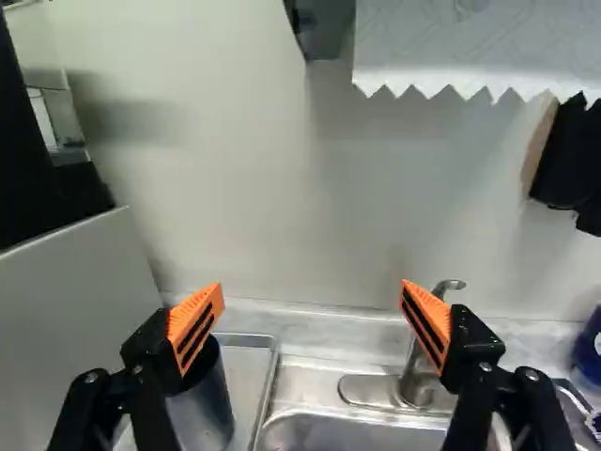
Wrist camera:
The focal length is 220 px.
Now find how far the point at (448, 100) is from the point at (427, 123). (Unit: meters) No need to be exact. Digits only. 0.04
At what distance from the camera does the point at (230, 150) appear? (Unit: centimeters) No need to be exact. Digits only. 37
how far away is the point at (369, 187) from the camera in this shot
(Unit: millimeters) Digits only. 368
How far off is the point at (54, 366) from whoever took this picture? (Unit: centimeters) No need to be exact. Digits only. 26
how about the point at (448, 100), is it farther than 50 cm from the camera no
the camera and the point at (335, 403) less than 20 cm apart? no
